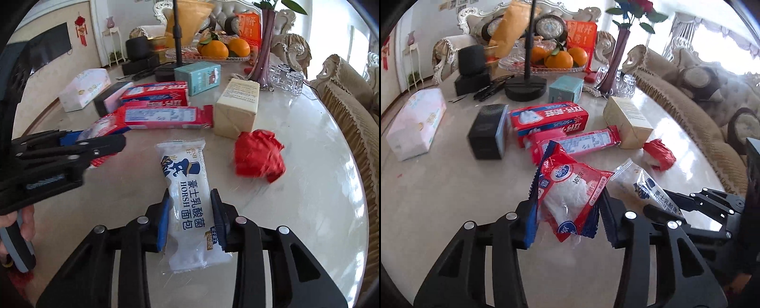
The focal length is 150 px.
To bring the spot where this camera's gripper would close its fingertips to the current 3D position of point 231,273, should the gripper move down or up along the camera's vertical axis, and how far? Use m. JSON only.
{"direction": "down", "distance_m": 0.057}

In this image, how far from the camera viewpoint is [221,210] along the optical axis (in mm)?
90

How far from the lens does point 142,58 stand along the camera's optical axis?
362 mm

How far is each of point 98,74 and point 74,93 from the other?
91 mm

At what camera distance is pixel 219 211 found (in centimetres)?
8.9

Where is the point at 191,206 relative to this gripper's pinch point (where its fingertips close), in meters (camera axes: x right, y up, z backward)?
(-0.001, -0.001, 0.025)

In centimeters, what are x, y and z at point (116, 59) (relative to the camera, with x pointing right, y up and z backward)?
(-173.3, 220.4, -247.4)

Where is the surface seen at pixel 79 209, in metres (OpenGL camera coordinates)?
(-0.128, -0.061, -0.120)

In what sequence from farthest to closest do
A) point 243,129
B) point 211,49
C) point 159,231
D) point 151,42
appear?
point 151,42 → point 211,49 → point 243,129 → point 159,231

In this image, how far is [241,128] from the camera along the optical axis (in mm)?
161

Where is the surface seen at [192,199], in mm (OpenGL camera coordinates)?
(0, -34, -107)

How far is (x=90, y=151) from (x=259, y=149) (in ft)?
0.467

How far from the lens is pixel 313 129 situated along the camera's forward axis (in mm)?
195

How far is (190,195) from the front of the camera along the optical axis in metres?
0.110

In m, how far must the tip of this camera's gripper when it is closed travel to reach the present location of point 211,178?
0.028

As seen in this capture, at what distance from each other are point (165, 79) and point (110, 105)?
0.160m

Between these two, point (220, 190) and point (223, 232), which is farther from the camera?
point (220, 190)

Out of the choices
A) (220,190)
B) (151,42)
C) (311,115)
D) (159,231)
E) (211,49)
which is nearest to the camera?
(159,231)

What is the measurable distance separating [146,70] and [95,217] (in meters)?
0.403

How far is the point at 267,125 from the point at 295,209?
132 mm

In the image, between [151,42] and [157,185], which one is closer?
[157,185]

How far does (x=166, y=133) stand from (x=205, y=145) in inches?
2.21

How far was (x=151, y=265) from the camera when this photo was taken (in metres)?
0.091

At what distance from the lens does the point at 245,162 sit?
0.120m

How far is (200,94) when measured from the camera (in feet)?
0.855

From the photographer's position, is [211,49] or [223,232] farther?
[211,49]

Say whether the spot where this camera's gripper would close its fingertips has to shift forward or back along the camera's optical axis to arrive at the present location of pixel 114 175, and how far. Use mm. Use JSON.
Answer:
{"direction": "forward", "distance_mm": 20}
